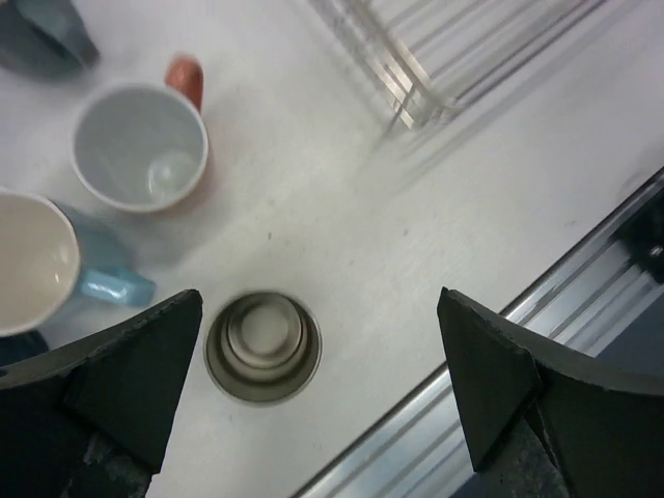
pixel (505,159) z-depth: 394 millimetres
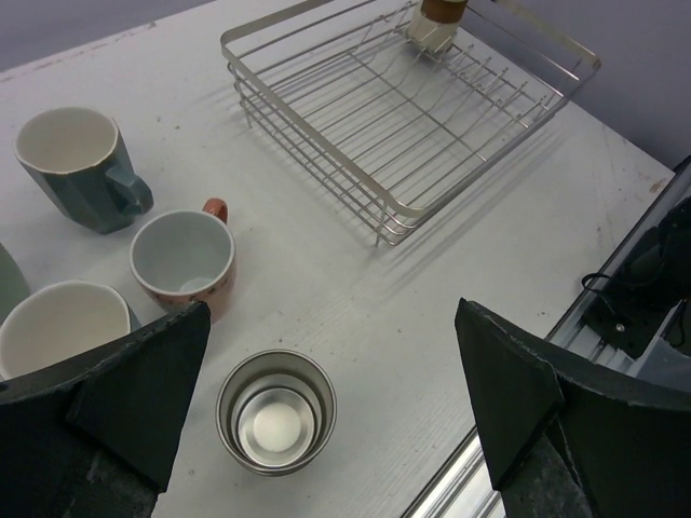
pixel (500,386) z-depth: 112 millimetres
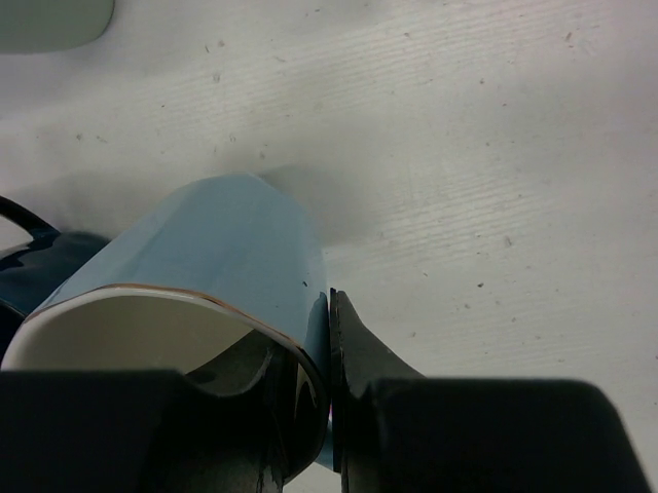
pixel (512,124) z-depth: 206 millimetres
